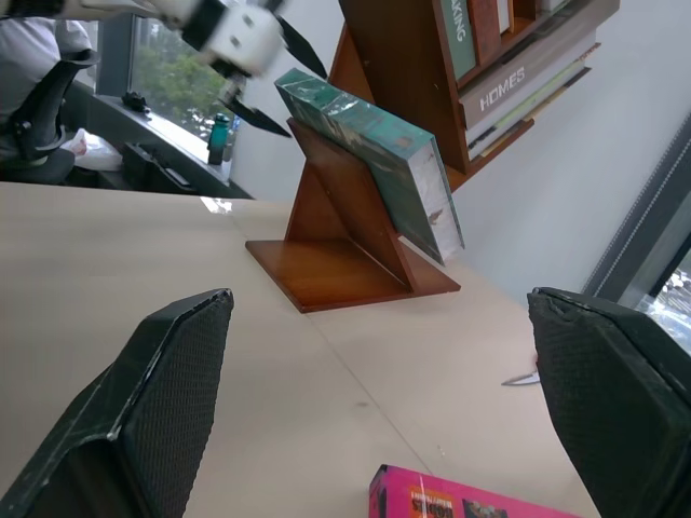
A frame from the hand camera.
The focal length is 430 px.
Compare the surface at (431, 272) with the surface at (669, 186): which one is closer to the camera? Tell me briefly.
Answer: I'd say the surface at (431, 272).
whats closer to the camera the surface at (469, 274) or the surface at (649, 327)
Tell me briefly.
Answer: Looks like the surface at (649, 327).
From where the camera stands, is the surface at (311, 315) or the surface at (645, 218) closer? Tell me briefly.
Answer: It's the surface at (311, 315).
Give the depth of the surface at (625, 352) relative to the camera. (Unit: inches) Roughly is fine. Tell me briefly.
Answer: The camera is 3 in from the surface at (625, 352).
